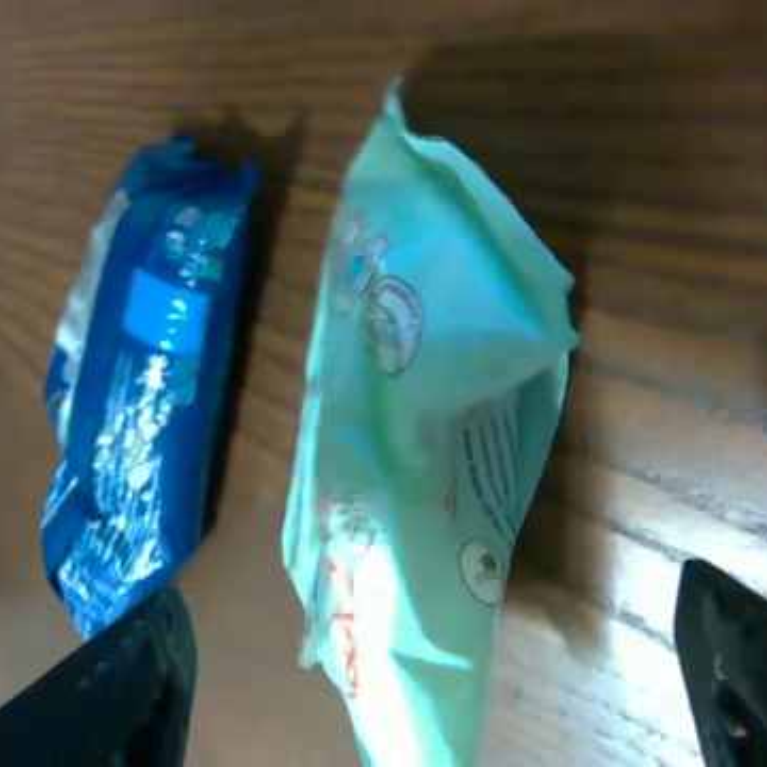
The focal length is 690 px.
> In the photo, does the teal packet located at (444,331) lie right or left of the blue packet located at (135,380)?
right
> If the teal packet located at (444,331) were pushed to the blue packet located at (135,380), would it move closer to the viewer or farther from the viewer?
farther
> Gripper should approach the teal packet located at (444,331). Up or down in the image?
up
